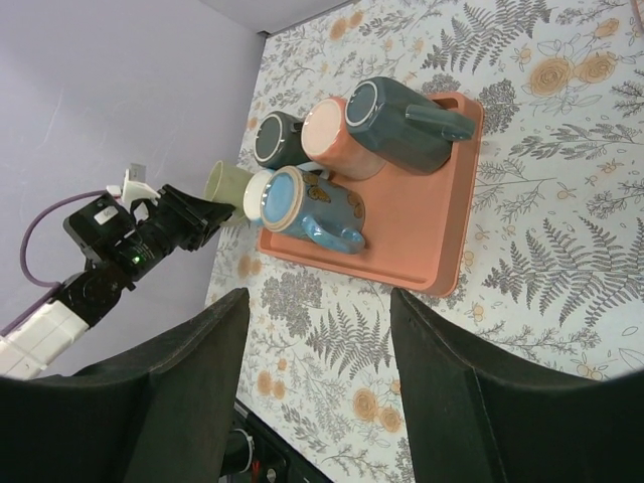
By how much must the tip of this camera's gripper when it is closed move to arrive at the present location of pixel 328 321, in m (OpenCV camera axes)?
(0.010, 0.090, 0.420)

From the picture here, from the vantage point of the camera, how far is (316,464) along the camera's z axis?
541 mm

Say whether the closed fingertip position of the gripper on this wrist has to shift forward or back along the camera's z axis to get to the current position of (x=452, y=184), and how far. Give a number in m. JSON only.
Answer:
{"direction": "forward", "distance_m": 0.271}

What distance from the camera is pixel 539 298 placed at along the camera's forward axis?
373 mm

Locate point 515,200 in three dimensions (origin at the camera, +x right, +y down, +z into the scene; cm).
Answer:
(19.9, -4.6, 40.5)

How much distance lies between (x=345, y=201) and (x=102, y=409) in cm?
46.4

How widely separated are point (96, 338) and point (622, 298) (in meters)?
0.820

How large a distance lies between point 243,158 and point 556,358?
672mm

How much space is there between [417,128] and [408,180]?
0.096 metres

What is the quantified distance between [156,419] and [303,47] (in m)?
0.777

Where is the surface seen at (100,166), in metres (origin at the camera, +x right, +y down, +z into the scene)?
(-0.407, -0.145, 0.718)

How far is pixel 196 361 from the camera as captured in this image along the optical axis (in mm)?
88

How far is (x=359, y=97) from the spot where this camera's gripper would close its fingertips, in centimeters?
31.2

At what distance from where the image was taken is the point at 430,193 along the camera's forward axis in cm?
46.2

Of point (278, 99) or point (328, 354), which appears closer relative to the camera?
point (328, 354)

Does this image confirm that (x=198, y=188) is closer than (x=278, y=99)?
No

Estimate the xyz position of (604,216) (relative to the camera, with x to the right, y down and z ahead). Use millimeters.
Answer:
(249, -26, 346)

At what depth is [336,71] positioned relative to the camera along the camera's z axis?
65.0 cm

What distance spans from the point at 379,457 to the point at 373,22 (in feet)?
2.012

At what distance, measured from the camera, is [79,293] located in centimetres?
48.6

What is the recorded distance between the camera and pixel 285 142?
21.57 inches

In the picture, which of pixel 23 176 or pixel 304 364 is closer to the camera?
pixel 304 364

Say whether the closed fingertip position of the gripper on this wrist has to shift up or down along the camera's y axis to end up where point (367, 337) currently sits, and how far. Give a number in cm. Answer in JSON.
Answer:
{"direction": "down", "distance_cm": 10.0}

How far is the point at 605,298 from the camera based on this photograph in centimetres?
33.6

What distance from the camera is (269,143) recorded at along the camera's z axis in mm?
568

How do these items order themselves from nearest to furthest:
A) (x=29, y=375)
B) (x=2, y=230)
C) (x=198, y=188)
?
(x=29, y=375) < (x=2, y=230) < (x=198, y=188)

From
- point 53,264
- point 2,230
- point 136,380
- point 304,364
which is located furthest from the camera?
point 53,264
